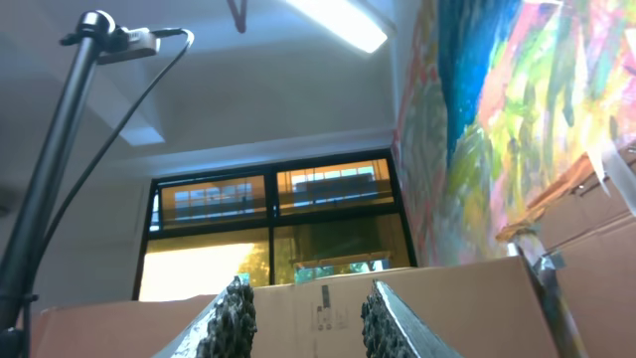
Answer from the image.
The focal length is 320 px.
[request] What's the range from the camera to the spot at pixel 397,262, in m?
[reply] ~2.980 m
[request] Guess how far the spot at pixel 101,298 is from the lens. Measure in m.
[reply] ~3.062 m
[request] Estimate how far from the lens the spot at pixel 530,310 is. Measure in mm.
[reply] ~893 mm
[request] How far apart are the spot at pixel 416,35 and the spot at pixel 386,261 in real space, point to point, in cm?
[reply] ~193.2 cm
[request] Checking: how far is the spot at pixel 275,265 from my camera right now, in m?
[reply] ~3.142 m
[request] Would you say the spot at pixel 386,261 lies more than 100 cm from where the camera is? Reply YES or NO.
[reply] YES
